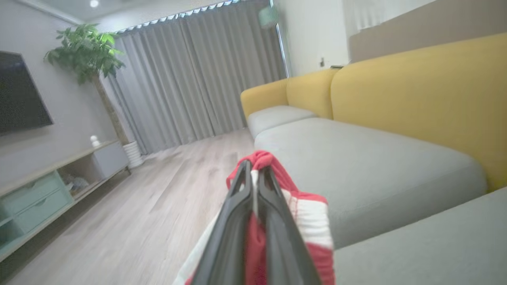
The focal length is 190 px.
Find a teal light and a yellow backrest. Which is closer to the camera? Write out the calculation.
Teal light: pixel (268, 14), depth ~ 265.1 cm
Yellow backrest: pixel (425, 94), depth ~ 74.7 cm
Comparison: 74.7 < 265.1
Closer: yellow backrest
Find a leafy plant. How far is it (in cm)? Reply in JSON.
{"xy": [85, 54], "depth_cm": 222.1}
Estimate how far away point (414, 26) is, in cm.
102.3
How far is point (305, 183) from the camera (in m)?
0.69
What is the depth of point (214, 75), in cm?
331.7
